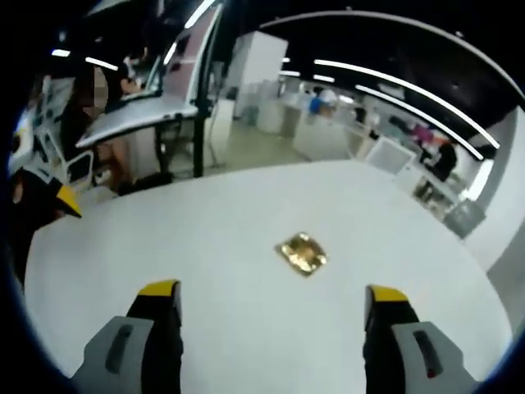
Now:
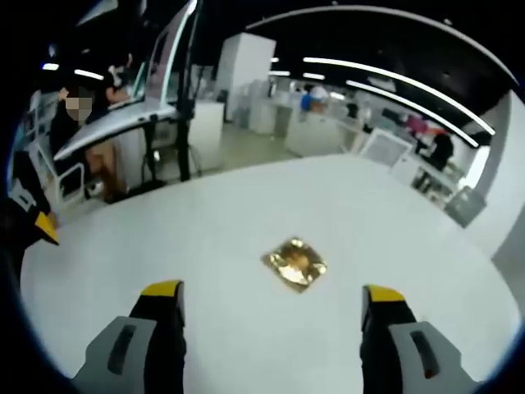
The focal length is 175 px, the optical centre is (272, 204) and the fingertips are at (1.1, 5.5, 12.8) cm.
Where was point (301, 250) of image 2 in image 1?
[307, 243]
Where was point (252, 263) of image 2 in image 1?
[264, 252]
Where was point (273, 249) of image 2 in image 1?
[284, 240]
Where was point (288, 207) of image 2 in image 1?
[297, 206]
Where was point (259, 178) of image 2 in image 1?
[272, 178]
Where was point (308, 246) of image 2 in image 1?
[314, 240]
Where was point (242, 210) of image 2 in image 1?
[257, 206]
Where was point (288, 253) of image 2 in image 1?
[296, 245]
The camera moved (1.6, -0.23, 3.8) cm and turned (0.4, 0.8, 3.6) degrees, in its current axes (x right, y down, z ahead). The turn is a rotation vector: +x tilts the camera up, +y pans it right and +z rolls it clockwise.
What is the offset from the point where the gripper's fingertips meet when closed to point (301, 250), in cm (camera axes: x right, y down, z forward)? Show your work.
Match in image 1: (307, 243)
Lens distortion: small
With the camera's turn undone = (307, 243) rotated by (-0.4, -0.8, -3.6) degrees = (307, 242)
Parallax in y = 242 − 250 = -8 px, too small to triangulate
Estimated depth ≈ 21.9 cm
Right of the camera ≈ 3.7 cm
Down from the camera ≈ 6.0 cm
From the fingertips = (right, down, depth) − fingertips = (3.7, 6.0, 21.9) − (1.1, 5.5, 12.8) = (2.6, 0.5, 9.1) cm
Between the fingers? no
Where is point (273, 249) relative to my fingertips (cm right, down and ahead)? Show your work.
Match in image 1: (284, 240)
Lens distortion: small
With the camera's turn undone = (284, 240) rotated by (-0.4, -0.8, -3.6) degrees = (284, 240)
Parallax in x = 284 − 273 = 11 px
Pixels from centre = 284 − 272 = 12 px
Depth = (focal length × move right − pixels from centre × move ahead) / parallax = (175 × 1.6 − 12 × 3.8) / 11 = (280 − 45.6) / 11 = 234.4 / 11 = 21.3 cm
Right of the camera = (x − centre x) × depth / focal length = (273 − 272) × 21.3 / 175 = 0.1 cm
Down from the camera = (y − centre y) × depth / focal length = (249 − 204) × 21.3 / 175 = 5.5 cm
From the fingertips = (right, down, depth) − fingertips = (0.1, 5.5, 21.3) − (1.1, 5.5, 12.8) = (-1.0, 0.0, 8.5) cm
Between the fingers? no
